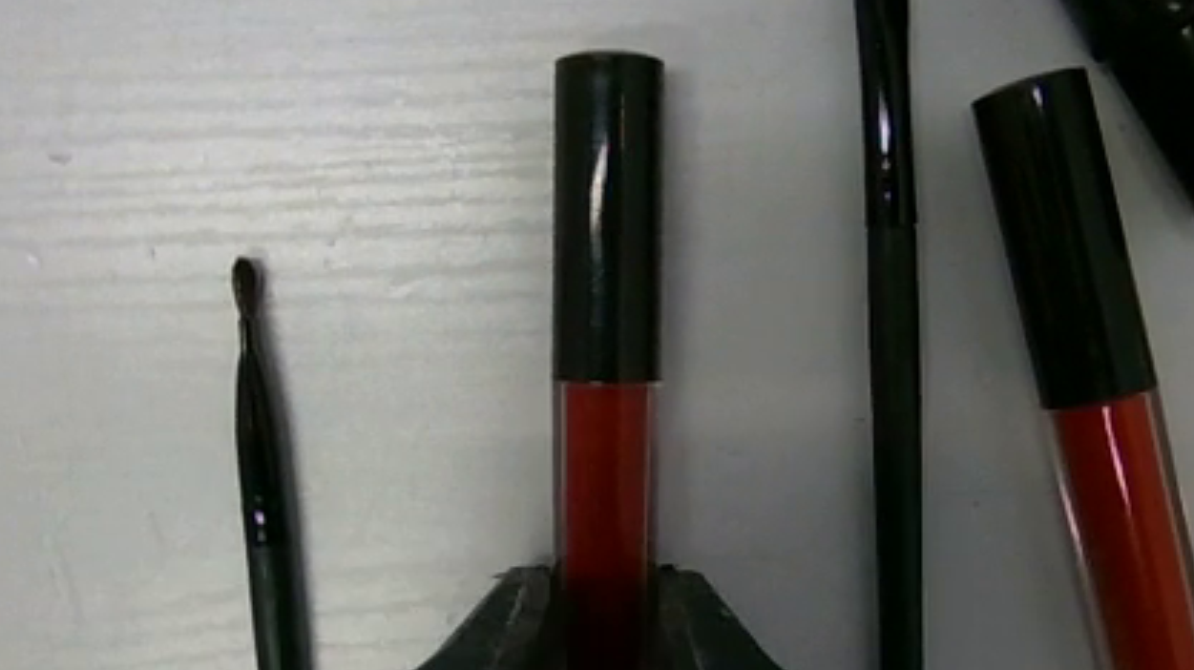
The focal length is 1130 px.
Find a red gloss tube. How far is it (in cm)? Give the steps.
Location: (1043, 138)
Edge pixels: (1054, 437), (1157, 414)
Apparent size = √((1157 - 1054)² + (437 - 414)²) = 106 px
Real size ≈ 1.2 cm
Depth = focal length × real size / apparent size = 1130 × 1.2 / 106 = 12.8 cm
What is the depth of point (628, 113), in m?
0.129
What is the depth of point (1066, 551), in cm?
14.6
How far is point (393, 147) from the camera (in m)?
0.142
